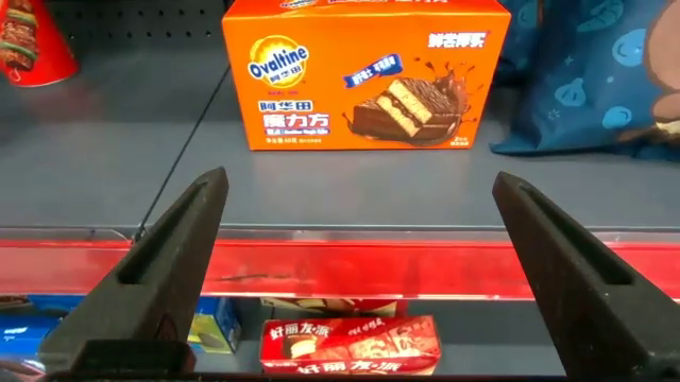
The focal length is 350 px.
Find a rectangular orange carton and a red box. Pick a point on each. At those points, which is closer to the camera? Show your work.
Rectangular orange carton: at (364, 72), depth ≈ 23.8 cm
Red box: at (367, 345), depth ≈ 47.3 cm
Compare the depths: 23.8 < 47.3
Closer: rectangular orange carton
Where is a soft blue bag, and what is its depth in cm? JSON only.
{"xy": [600, 99], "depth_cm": 22.2}
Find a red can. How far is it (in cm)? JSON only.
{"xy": [38, 63], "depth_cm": 35.2}
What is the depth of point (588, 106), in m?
0.227
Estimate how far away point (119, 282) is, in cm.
7.5
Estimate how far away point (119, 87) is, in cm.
36.1
